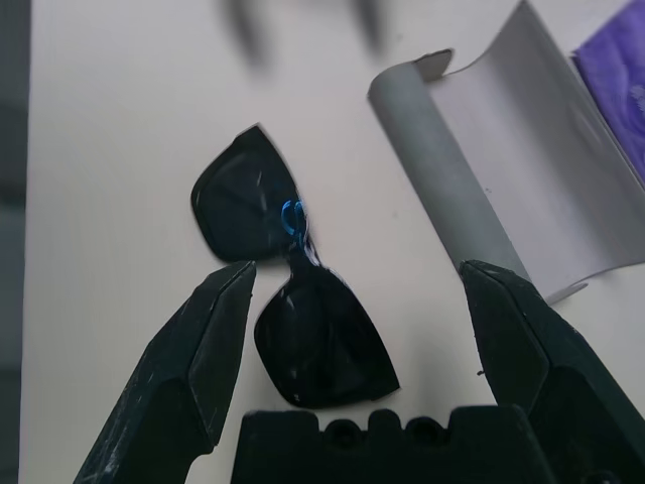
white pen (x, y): Not visible
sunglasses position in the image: (292, 304)
